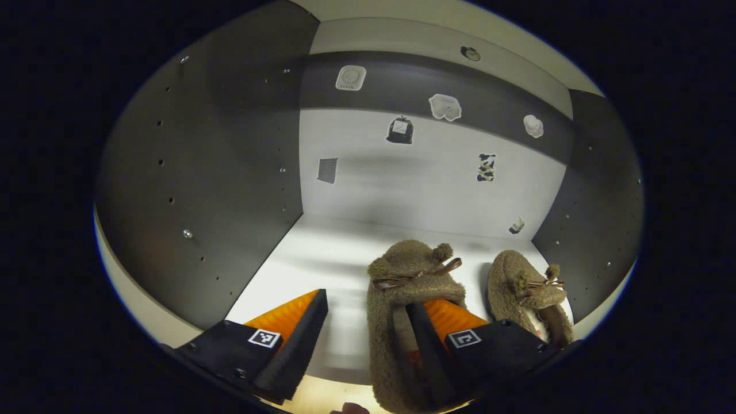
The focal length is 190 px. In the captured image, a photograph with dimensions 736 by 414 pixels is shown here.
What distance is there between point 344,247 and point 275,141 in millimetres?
198

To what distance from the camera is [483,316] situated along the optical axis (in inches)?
6.48

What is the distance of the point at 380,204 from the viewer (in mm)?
333

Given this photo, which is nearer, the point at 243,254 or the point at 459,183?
the point at 243,254

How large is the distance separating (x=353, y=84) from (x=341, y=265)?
11.50 inches

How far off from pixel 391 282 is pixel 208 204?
16.7 cm

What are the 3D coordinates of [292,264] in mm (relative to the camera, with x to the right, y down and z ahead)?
(-96, 80, 216)

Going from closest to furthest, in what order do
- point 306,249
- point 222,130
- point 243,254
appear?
point 222,130, point 243,254, point 306,249

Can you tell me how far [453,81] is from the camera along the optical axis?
0.608 feet

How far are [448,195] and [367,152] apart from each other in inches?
6.54

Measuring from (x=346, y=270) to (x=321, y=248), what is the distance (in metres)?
0.057

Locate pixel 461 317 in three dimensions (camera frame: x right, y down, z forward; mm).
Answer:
(59, 76, 86)

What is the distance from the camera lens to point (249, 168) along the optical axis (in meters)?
0.164

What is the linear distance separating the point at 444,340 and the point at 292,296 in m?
0.164

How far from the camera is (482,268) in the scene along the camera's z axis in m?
0.257

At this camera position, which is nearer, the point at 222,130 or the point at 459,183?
the point at 222,130

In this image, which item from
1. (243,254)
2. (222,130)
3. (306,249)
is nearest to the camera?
(222,130)

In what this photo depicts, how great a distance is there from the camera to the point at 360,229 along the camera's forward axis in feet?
1.066

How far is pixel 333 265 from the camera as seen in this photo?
22.8cm

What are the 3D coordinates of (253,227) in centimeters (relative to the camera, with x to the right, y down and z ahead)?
(-13.6, 2.4, 19.0)

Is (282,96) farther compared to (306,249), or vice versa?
(306,249)

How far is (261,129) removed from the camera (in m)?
0.166

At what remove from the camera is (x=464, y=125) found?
226 mm
